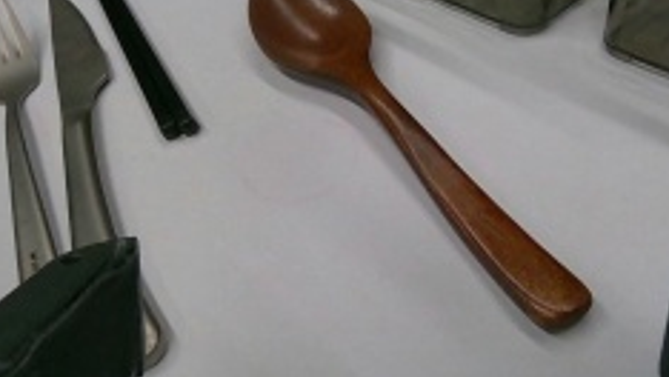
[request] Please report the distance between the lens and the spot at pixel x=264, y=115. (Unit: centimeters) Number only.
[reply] 22.0
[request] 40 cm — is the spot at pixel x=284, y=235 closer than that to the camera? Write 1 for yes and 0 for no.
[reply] 1
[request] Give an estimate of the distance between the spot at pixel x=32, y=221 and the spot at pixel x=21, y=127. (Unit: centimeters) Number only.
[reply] 5.8
